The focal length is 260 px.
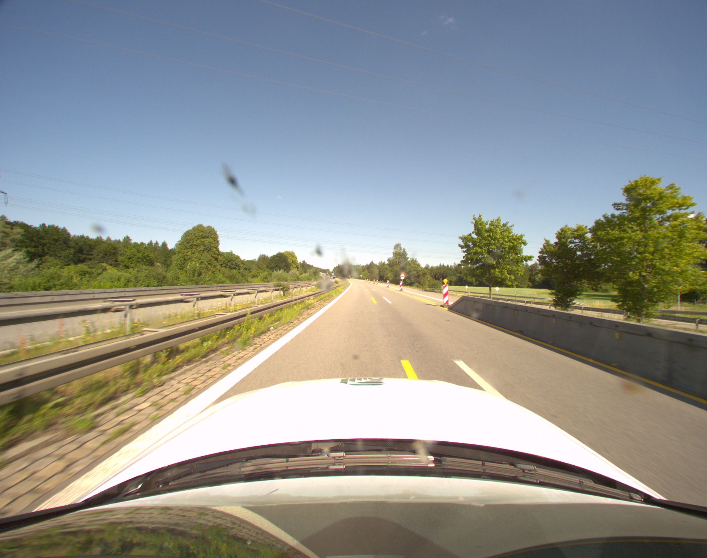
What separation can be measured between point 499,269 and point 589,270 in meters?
9.86

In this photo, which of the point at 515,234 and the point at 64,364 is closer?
the point at 64,364

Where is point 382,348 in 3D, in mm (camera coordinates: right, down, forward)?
(500, 1486, 5604)

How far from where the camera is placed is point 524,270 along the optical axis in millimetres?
23869

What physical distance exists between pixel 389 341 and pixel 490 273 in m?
21.9

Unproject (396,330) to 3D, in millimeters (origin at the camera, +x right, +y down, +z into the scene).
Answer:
(1079, 1498, 7515)

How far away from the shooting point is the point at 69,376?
2.72 m

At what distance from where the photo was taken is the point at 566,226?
16.6 metres

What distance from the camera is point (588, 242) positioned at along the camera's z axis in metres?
16.8

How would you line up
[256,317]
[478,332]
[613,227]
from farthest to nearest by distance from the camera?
[613,227] > [256,317] > [478,332]

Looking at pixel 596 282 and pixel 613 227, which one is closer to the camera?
pixel 613 227

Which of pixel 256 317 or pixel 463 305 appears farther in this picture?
pixel 463 305

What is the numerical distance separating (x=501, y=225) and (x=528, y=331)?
1938cm

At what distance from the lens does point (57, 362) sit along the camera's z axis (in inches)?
103

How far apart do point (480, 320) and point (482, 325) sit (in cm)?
101

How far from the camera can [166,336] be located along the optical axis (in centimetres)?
417

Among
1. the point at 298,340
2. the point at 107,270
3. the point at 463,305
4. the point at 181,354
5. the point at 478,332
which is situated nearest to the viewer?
the point at 181,354

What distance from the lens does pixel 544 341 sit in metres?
6.01

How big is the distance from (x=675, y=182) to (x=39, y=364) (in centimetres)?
1950

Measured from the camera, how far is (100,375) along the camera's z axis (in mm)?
3341

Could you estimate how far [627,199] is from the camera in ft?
42.2

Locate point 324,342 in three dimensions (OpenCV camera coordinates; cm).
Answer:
(-78, 150, 619)

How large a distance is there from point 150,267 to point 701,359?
30.9 m
